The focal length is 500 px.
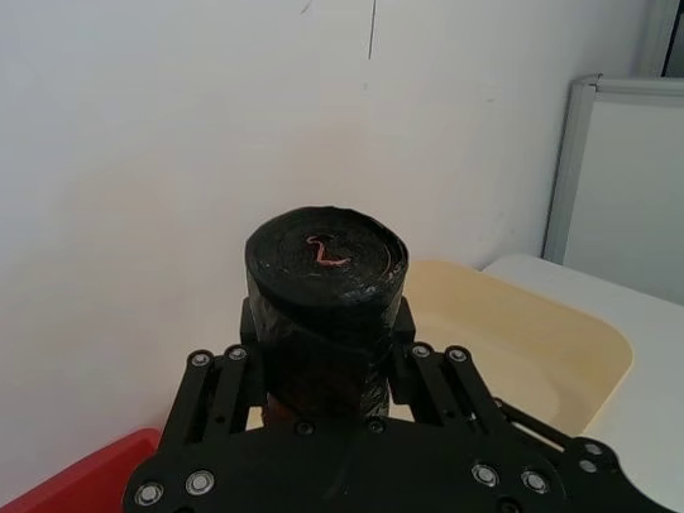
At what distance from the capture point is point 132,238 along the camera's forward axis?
1.141 feet

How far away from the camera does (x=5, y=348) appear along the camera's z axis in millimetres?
306

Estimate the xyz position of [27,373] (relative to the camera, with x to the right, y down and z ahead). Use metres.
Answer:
(-0.212, 0.079, 0.321)

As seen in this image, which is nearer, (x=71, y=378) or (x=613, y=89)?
(x=71, y=378)

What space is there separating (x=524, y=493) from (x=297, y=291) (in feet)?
0.242

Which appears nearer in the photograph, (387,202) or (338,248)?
(338,248)

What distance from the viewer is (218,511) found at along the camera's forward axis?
9.4 centimetres

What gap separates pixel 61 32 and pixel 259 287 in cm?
21.9

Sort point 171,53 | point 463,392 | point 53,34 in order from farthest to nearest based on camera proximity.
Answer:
point 171,53 → point 53,34 → point 463,392

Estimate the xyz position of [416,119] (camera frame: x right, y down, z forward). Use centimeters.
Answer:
(7.7, -14.2, 52.3)

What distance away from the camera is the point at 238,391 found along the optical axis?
0.469 feet

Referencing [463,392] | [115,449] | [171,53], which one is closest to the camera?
[463,392]

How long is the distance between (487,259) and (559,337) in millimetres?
295

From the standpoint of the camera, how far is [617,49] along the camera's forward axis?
0.867 metres

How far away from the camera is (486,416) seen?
0.136 meters

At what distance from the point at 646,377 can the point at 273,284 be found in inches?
22.67

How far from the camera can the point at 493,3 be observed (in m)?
0.545

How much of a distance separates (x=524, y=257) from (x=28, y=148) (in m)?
0.744

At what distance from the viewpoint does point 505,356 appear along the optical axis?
544 millimetres

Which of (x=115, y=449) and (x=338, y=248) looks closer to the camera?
(x=338, y=248)

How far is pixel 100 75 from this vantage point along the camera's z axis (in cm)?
28.5

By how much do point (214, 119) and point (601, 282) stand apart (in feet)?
2.153

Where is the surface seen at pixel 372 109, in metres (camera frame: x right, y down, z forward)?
(0.028, -0.137, 0.468)
